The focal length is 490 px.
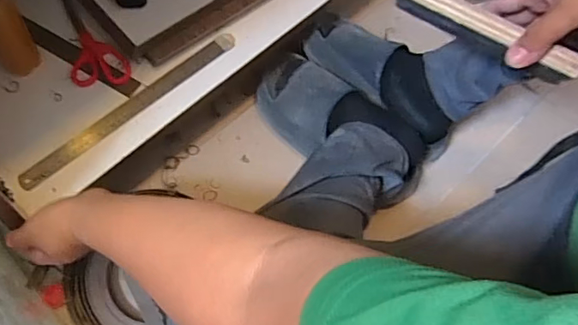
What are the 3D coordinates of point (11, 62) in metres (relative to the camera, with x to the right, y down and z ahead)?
(-0.360, -0.131, 0.586)

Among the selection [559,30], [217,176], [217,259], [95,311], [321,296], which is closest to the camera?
[321,296]

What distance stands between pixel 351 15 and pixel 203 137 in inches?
15.33

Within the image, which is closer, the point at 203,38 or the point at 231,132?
the point at 203,38

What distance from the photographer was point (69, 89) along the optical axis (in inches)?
24.58

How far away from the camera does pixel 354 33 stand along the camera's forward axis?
79.1cm

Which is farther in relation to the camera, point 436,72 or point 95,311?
point 436,72

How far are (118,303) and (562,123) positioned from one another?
726 mm

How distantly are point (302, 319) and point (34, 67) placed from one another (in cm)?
56.8

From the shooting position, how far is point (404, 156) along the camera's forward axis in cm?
68.8

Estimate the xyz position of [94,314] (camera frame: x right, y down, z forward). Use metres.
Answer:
(-0.254, 0.198, 0.604)

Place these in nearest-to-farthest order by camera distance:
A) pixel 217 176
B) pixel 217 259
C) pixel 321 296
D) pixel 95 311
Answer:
pixel 321 296, pixel 217 259, pixel 95 311, pixel 217 176

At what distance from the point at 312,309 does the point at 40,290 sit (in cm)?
53.1

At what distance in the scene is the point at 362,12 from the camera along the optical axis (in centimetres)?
96.8

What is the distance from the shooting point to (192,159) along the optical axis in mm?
758

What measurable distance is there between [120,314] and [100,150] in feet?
0.71

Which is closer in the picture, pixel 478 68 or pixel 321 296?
pixel 321 296

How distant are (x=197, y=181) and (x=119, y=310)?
224 millimetres

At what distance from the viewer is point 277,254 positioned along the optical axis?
0.963 feet

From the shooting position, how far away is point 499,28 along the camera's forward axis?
50.6 centimetres

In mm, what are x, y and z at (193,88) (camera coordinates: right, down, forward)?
(-129, -98, 642)

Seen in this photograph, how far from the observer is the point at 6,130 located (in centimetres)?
58.8

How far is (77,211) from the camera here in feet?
1.46
